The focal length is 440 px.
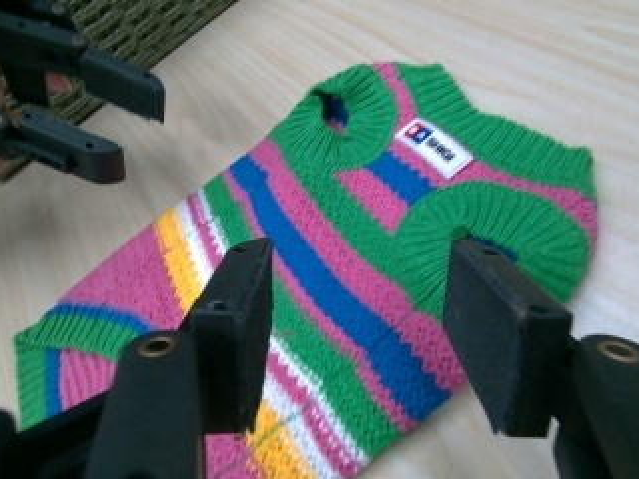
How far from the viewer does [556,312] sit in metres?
0.069

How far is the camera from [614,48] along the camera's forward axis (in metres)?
0.195

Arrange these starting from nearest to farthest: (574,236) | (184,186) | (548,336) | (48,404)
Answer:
1. (548,336)
2. (574,236)
3. (48,404)
4. (184,186)

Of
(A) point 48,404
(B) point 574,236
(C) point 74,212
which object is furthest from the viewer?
(C) point 74,212

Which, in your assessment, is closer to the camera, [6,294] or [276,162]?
[276,162]

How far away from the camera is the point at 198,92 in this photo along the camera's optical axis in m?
0.300

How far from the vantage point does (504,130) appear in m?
0.183

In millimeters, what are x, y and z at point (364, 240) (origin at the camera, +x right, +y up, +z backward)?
(19, 0, -183)

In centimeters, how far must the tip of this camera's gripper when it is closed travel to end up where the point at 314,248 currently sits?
7.5

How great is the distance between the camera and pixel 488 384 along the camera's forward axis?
8.2 cm

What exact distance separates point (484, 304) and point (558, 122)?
14.0 cm

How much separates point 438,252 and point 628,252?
0.208 ft

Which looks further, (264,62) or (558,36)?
(264,62)

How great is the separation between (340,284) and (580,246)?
8.5 cm

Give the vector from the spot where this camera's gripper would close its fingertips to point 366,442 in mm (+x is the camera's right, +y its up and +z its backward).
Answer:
(7, -60, -29)

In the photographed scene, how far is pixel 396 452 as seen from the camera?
144 mm

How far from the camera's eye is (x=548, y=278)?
0.143 meters

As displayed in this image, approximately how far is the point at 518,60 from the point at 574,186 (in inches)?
3.47

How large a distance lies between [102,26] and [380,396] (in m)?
0.319

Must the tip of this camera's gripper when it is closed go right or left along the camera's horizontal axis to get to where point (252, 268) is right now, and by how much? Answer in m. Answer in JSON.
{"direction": "left", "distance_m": 0.021}

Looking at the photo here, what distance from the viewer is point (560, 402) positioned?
0.070 metres

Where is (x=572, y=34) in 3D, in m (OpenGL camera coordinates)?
(0.121, 0.098, -0.207)

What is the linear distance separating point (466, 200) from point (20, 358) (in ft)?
0.758

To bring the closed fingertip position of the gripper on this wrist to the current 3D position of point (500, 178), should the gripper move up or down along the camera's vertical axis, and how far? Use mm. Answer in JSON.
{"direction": "up", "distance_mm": 31}

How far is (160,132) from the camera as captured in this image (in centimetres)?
29.4

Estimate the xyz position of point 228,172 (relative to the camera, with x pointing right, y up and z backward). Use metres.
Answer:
(-0.049, 0.036, -0.234)

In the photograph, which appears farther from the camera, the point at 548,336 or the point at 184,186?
the point at 184,186
